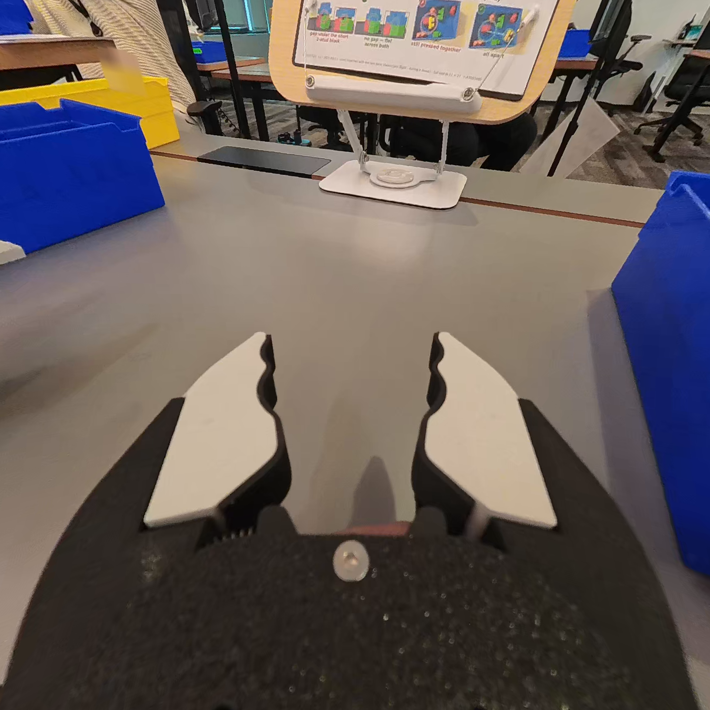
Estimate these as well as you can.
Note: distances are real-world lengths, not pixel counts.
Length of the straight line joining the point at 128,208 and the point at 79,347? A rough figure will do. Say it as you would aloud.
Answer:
twenty-six centimetres
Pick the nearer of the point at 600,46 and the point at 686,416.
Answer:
the point at 686,416
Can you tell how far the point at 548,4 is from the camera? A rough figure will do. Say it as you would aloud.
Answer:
thirty centimetres
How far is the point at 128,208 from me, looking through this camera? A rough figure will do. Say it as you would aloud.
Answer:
forty centimetres
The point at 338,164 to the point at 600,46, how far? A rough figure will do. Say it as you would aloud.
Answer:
two hundred thirty-five centimetres
